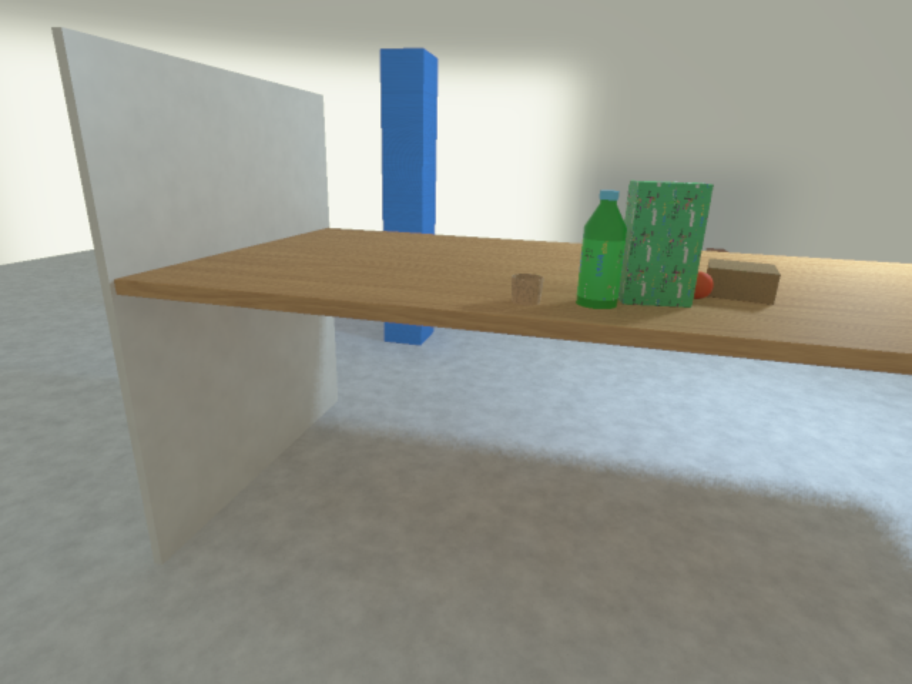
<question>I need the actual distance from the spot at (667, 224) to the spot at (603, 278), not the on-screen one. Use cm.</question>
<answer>13.6</answer>
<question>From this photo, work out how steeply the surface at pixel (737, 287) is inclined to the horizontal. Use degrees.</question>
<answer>90</answer>
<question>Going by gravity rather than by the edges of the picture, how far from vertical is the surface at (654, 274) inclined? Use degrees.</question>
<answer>0</answer>
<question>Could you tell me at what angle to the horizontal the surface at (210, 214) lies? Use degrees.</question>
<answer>90</answer>
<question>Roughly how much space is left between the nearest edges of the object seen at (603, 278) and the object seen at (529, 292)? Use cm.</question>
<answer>5.9</answer>
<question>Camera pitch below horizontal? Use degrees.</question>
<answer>19</answer>
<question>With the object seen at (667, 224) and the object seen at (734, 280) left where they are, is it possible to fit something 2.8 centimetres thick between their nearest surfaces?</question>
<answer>yes</answer>
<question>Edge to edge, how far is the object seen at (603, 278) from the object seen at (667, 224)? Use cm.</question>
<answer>1.2</answer>
